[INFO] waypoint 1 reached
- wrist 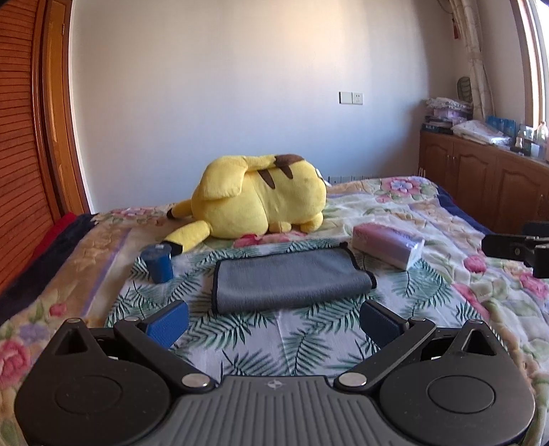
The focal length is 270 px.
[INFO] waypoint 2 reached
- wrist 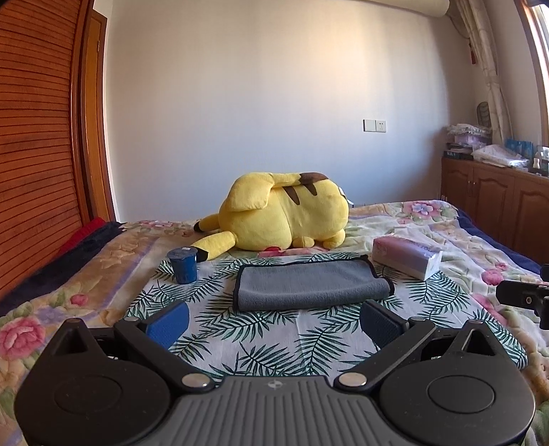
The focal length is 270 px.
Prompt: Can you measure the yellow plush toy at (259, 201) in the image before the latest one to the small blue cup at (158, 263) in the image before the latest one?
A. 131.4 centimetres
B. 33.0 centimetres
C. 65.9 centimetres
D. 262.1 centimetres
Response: B

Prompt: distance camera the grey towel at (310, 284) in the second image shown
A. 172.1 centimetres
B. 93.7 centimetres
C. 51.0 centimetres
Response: C

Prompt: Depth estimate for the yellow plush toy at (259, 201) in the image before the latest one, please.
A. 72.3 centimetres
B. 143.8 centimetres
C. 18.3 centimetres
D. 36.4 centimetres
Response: A

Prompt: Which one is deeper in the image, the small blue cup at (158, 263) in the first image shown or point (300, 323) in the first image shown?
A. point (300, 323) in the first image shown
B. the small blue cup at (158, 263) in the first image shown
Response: B

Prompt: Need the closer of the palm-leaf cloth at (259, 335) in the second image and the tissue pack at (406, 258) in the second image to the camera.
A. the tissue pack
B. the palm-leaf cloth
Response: B

